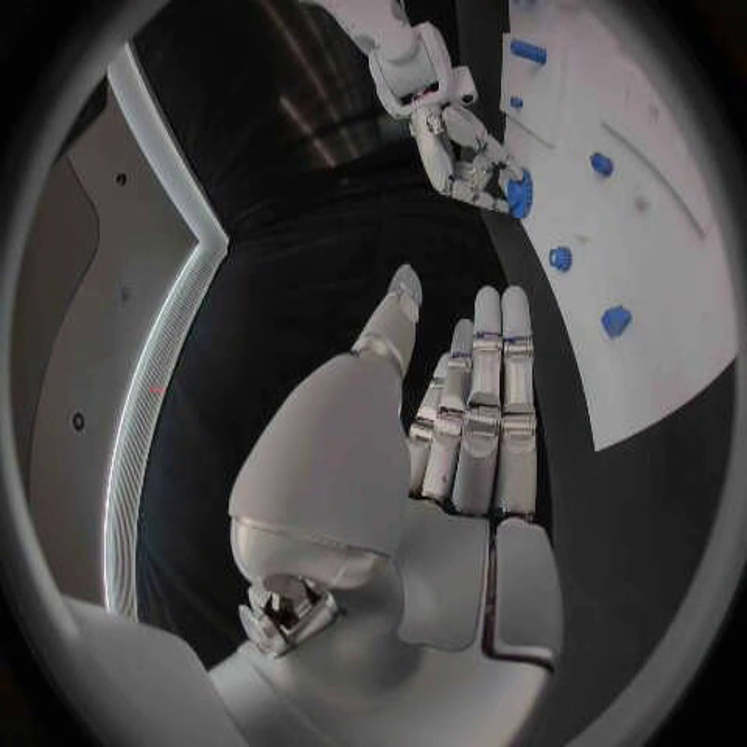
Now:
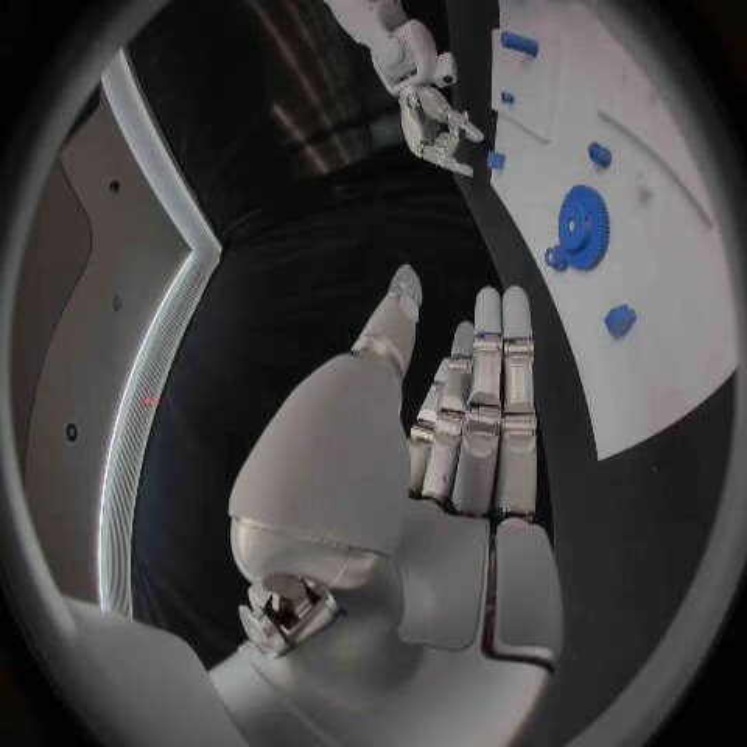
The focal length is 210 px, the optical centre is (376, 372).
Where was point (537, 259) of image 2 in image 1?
[541, 258]
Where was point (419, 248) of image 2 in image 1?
[422, 244]
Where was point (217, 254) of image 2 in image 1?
[224, 245]
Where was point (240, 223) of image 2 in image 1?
[247, 215]
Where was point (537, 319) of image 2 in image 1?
[537, 318]
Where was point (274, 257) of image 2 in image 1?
[281, 249]
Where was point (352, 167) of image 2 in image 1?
[359, 161]
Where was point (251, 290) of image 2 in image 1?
[258, 282]
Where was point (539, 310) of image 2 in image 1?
[540, 309]
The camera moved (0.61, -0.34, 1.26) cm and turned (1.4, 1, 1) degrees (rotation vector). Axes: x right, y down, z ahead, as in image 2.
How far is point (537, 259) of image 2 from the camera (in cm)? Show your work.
Same point in image 1: (541, 258)
Lens distortion: too large to triangulate
Estimated depth ~ 20.6 cm
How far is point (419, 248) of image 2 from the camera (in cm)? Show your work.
Same point in image 1: (422, 244)
Lens distortion: too large to triangulate
Estimated depth ~ 93.1 cm
